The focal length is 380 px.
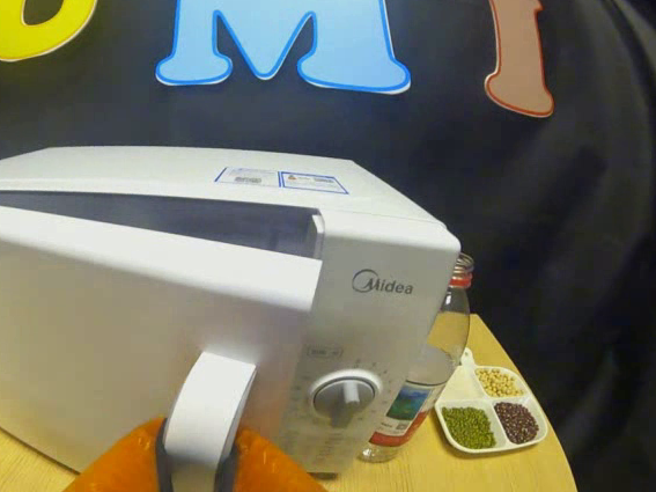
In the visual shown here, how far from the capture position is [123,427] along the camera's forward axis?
0.147 metres

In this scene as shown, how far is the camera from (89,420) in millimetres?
152

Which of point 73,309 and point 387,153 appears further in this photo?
point 387,153

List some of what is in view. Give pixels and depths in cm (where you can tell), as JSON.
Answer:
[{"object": "small divided dish", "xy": [493, 413], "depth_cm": 35.1}, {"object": "clear bottle", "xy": [429, 365]}, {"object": "round dial", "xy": [344, 397], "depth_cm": 19.2}]

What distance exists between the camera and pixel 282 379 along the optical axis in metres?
0.122

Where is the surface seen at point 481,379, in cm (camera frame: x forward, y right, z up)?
(41.5, 20.3, -17.3)

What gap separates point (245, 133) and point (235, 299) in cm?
45.2

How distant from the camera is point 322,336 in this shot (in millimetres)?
183

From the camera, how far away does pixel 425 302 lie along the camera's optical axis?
18.1 cm

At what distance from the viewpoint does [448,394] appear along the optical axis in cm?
38.5

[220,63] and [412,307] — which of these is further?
[220,63]

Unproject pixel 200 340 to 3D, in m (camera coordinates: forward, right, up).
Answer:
(0.117, -0.041, -0.037)

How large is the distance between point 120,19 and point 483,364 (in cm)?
77.3

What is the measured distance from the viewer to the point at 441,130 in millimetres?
505

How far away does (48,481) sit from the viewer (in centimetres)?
18.3

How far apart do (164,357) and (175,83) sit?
1.657 ft

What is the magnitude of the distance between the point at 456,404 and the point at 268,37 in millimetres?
568

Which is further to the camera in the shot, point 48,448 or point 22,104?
point 22,104
